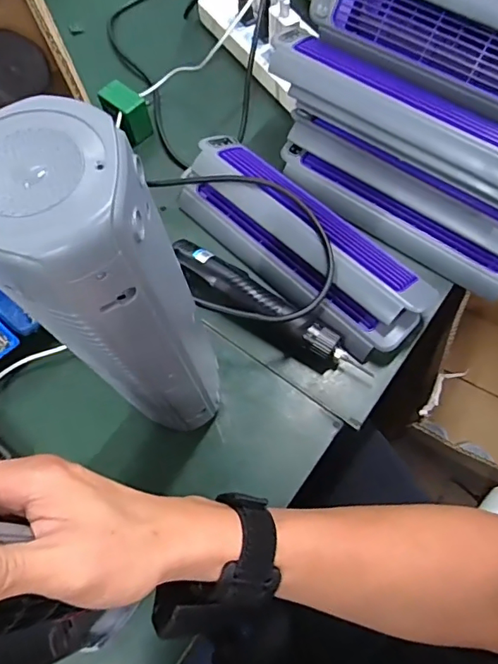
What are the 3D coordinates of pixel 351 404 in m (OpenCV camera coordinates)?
(0.099, 0.069, 0.475)

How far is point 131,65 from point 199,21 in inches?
5.15

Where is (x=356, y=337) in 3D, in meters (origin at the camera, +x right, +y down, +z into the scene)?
(0.104, 0.005, 0.474)

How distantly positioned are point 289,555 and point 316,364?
0.695 ft

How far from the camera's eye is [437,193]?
506mm

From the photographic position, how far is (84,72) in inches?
25.41

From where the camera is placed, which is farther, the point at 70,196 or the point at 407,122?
the point at 407,122

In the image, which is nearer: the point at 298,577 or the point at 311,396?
the point at 298,577

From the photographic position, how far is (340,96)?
0.511m

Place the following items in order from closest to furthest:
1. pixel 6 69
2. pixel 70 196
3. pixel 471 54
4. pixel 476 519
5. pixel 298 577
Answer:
1. pixel 70 196
2. pixel 298 577
3. pixel 476 519
4. pixel 471 54
5. pixel 6 69

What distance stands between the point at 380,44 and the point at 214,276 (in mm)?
281

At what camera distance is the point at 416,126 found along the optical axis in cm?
47.6

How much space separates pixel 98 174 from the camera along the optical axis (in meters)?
0.196

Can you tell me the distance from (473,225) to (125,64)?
1.617 feet

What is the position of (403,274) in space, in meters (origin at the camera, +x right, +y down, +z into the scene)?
(0.156, -0.058, 0.486)

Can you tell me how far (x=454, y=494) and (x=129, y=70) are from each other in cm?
75.8

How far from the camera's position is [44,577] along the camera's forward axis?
0.212m

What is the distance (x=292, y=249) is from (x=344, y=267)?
6.0cm

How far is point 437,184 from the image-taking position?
0.499 metres

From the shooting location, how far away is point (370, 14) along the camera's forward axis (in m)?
0.464

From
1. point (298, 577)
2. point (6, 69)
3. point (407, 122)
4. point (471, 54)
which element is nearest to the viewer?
point (298, 577)

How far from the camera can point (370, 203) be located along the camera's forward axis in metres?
0.538

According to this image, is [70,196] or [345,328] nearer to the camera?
[70,196]
